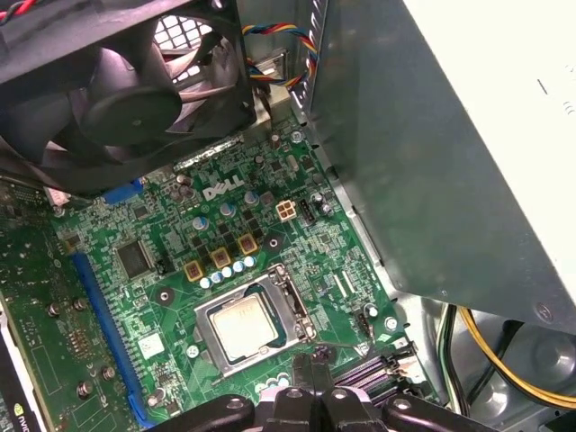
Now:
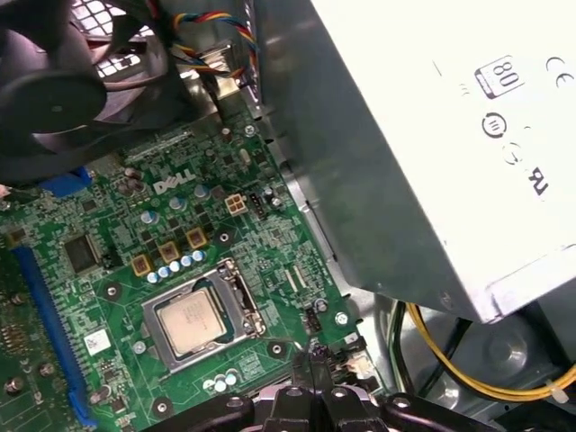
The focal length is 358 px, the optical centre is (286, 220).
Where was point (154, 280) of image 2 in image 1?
[206, 285]
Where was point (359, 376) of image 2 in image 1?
[411, 381]
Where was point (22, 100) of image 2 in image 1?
[109, 116]
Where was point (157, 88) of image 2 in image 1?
[222, 98]
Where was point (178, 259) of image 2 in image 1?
[230, 265]
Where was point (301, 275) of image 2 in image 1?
[349, 280]
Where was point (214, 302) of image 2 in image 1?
[266, 307]
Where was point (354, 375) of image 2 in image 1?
[406, 380]
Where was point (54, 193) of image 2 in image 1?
[106, 199]
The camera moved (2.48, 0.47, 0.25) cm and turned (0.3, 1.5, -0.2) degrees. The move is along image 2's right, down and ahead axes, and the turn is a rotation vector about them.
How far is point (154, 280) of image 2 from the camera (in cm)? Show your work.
Match in image 1: (206, 285)
Lens distortion: small
Corrected for the turn = (206, 285) rotated by (-0.3, -1.5, 0.2) degrees = (196, 287)
Parallax in x = 196 - 154 = 42 px
Pixels from centre = 196 - 286 = -90 px
Depth = (focal length · move right - pixels from centre · move ahead) / parallax = (358 · 2.48 - (-90) · 0.25) / 42 = (887.84 - (-22.5)) / 42 = 910.34 / 42 = 21.7 cm
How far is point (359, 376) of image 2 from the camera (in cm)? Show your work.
Match in image 1: (411, 381)
Lens distortion: small
Corrected for the turn = (411, 381) rotated by (-0.3, -1.5, 0.2) degrees = (400, 382)
Parallax in x = 400 - 359 = 41 px
Pixels from centre = 400 - 286 = 114 px
Depth = (focal length · move right - pixels from centre · move ahead) / parallax = (358 · 2.48 - 114 · 0.25) / 41 = (887.84 - 28.5) / 41 = 859.34 / 41 = 21.0 cm
